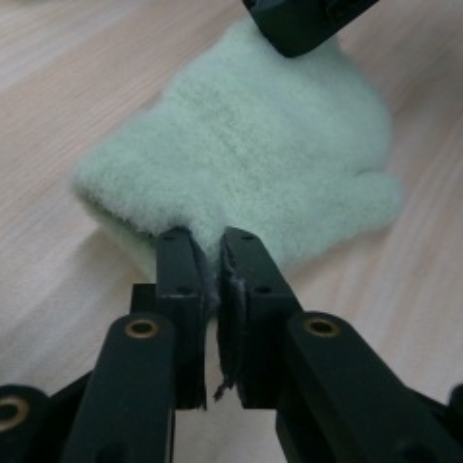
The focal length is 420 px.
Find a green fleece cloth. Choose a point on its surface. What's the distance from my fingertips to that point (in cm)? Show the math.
Where the fingertips would meet: pixel (207, 259), depth ≈ 11.4 cm
Green fleece cloth: pixel (251, 153), depth ≈ 12.4 cm
Ahead = object depth − fingertip depth = 12.4 − 11.4 = 1.0 cm
Right of the fingertips ≈ 1.4 cm
Down from the fingertips ≈ -3.1 cm
Total distance = √(ahead² + right² + down²) = √(1.0² + 1.4² + (-3.1)²) = 3.5 cm
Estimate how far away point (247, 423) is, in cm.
11.2
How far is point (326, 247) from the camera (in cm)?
13.6
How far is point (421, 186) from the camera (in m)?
0.16
